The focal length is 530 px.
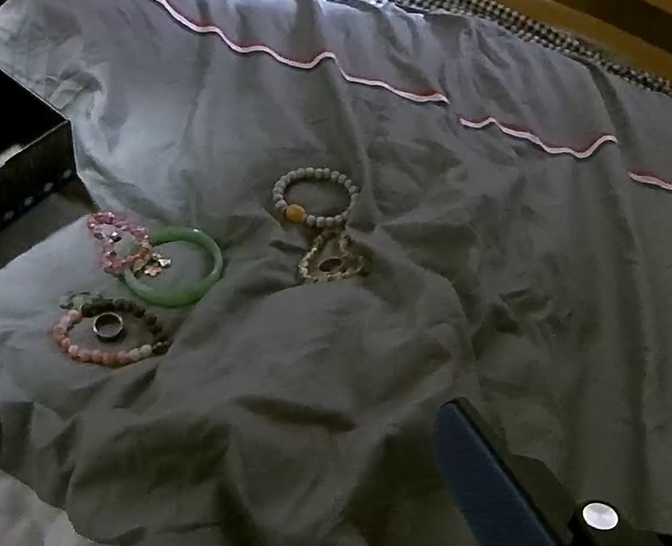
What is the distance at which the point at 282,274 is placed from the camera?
36.9cm

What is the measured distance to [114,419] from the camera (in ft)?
0.765

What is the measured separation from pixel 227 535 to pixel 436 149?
0.357m

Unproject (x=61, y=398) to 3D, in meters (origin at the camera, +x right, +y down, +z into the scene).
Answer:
(-0.161, 0.077, 0.278)

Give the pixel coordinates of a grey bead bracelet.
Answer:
(316, 197)

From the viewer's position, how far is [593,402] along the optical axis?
0.299 meters

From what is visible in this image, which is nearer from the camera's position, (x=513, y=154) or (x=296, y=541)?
(x=296, y=541)

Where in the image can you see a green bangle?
[182,268]

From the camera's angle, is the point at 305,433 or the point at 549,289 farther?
the point at 549,289

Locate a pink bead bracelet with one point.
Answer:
(105, 337)

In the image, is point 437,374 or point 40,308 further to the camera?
point 40,308

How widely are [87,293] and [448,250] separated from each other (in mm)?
254

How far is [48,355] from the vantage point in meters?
0.300

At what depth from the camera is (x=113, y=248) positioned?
375 mm

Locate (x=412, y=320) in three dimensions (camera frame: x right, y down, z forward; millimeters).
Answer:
(43, 26, 288)

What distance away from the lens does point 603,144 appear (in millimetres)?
490

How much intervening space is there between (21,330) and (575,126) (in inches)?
22.20

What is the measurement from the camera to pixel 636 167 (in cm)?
47.2

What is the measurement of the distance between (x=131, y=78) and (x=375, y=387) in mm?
399

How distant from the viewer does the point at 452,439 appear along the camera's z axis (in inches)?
4.32
